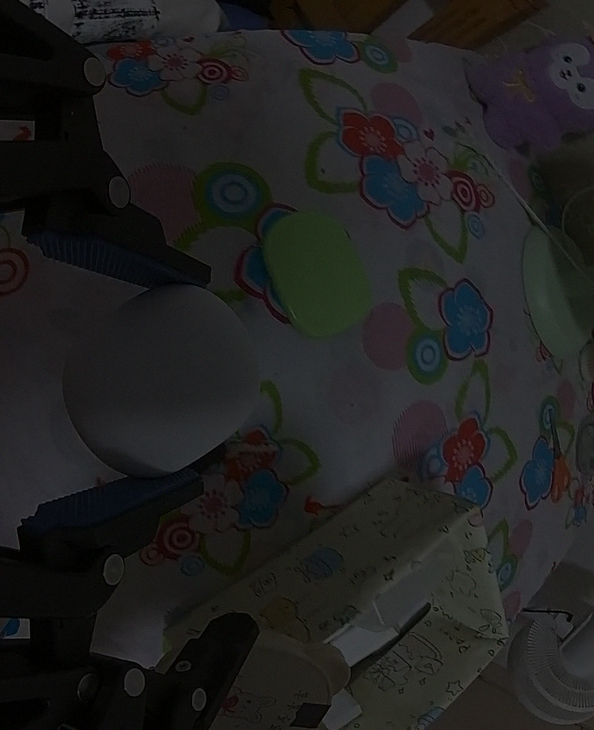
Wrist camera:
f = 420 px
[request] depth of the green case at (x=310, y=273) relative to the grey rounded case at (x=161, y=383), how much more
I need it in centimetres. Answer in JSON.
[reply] {"answer_cm": 19}
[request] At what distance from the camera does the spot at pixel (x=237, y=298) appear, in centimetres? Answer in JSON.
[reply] {"answer_cm": 28}
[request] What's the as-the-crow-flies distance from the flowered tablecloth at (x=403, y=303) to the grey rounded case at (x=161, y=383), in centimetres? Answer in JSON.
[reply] {"answer_cm": 27}
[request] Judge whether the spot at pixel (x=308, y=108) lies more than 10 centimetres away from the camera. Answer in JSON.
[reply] {"answer": true}
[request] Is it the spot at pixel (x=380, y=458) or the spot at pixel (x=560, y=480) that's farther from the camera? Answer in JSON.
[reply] {"answer": "spot at pixel (x=560, y=480)"}
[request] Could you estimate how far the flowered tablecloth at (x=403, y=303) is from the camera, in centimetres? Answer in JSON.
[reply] {"answer_cm": 34}
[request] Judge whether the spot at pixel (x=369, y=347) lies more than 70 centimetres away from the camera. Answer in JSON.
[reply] {"answer": false}
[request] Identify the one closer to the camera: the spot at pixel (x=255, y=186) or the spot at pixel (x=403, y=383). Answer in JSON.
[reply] {"answer": "spot at pixel (x=255, y=186)"}
